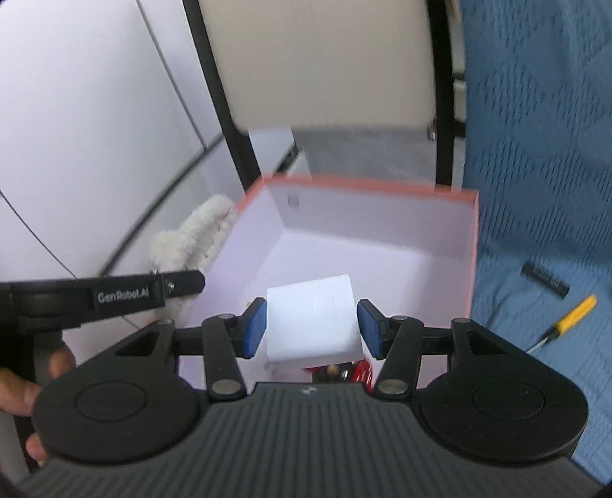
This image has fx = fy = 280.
Length of the straight line joining the spot at (338, 28) and the spot at (439, 439)?
(A) 255 millimetres
(B) 364 millimetres
(C) 518 millimetres
(D) 739 millimetres
B
Who's closer to the camera, the spot at (535, 123) or the spot at (267, 119)?
(A) the spot at (267, 119)
(B) the spot at (535, 123)
B
Between the spot at (435, 299) and the spot at (464, 416), which is at greater depth?
(A) the spot at (464, 416)
(B) the spot at (435, 299)
B
